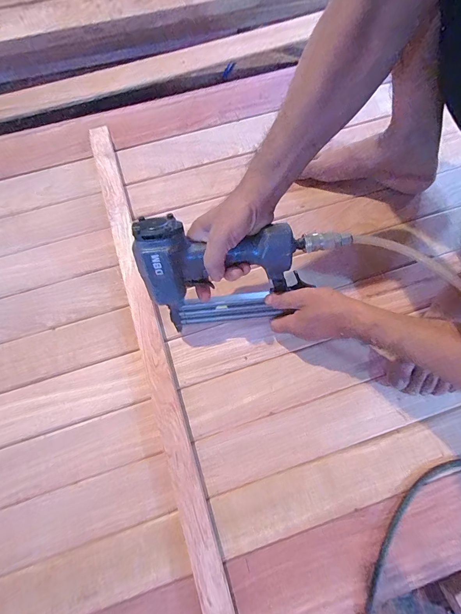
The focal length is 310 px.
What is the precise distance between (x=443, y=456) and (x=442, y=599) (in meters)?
0.21

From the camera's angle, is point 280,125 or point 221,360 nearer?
point 280,125

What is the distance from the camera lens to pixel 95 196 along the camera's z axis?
22.35 inches

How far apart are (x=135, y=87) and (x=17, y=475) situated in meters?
0.75

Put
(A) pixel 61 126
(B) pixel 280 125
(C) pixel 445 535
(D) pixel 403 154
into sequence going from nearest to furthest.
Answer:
(B) pixel 280 125 → (C) pixel 445 535 → (D) pixel 403 154 → (A) pixel 61 126

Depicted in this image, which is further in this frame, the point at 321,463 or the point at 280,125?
the point at 321,463

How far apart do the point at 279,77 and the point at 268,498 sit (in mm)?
777

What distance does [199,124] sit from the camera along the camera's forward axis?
0.62 metres

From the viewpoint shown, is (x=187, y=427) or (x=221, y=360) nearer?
(x=187, y=427)

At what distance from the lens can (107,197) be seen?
1.779 feet

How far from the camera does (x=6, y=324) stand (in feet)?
1.63

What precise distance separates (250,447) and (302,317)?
205 millimetres

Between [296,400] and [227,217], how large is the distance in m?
0.29

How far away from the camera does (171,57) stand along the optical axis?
0.69m

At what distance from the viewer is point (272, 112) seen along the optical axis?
0.62 meters

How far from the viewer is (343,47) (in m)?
0.29

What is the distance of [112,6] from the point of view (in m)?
0.68

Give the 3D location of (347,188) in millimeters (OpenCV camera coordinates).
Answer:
(217, -220, 574)

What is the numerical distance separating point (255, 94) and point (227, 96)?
0.187 ft

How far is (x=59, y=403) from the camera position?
1.518ft

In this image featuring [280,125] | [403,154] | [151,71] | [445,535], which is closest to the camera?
[280,125]

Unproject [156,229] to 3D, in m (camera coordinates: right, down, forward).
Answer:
(-0.086, -0.091, 0.362)

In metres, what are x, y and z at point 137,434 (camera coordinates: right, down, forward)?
(-0.136, 0.187, 0.451)
